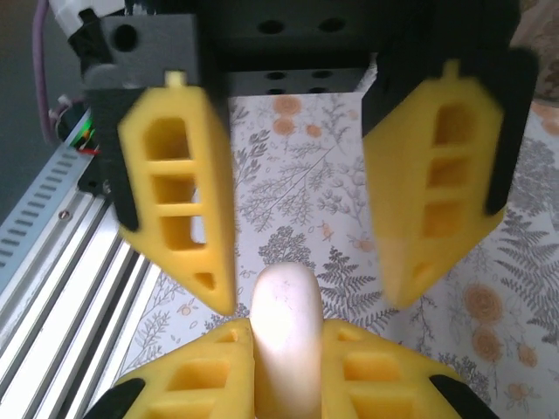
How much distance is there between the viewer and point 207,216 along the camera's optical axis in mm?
84

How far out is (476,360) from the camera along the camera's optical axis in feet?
1.032

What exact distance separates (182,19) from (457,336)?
355 mm

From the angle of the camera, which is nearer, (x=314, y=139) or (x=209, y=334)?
(x=209, y=334)

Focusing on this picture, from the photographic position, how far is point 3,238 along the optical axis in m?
0.325

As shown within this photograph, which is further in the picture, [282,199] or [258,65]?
[282,199]

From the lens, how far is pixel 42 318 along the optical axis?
11.56 inches

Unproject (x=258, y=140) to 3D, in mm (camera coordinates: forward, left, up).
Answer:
(425, 29, 86)

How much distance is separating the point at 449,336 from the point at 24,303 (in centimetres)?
39.1

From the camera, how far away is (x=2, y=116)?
1.313 ft

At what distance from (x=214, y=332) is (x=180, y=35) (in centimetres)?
6.9

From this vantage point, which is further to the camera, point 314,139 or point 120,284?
point 314,139

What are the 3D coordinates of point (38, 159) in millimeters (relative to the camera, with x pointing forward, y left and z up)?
(375, 271, 56)

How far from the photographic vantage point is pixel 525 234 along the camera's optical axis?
15.58 inches

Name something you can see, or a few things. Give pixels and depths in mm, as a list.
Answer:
- case (283, 301): 86 mm

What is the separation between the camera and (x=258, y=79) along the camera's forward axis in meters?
0.118

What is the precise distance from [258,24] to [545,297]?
1.362ft

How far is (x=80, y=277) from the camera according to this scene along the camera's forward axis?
12.43 inches
